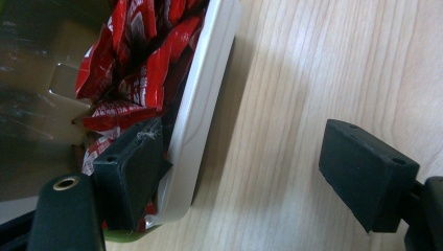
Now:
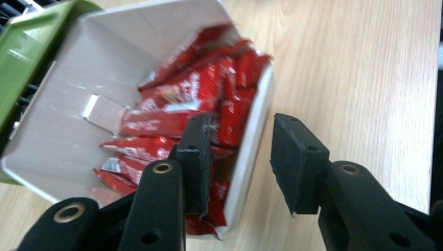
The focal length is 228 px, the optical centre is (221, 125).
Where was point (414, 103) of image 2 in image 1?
out of view
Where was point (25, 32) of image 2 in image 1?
out of view
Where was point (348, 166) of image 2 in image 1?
on the gripper
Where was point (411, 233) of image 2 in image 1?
on the gripper
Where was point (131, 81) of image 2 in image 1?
hidden
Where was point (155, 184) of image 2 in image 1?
on the gripper
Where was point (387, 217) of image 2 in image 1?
on the gripper
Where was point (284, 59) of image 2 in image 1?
out of view
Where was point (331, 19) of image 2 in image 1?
out of view
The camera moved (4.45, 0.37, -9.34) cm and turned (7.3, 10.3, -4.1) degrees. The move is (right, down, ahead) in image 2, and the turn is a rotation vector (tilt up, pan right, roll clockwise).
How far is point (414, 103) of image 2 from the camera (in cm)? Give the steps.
Same point in image 1: out of view, so can't triangulate
Estimated depth ≈ 16.0 cm
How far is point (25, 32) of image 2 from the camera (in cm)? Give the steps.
Same point in image 1: out of view, so can't triangulate
Estimated depth ≈ 21.0 cm
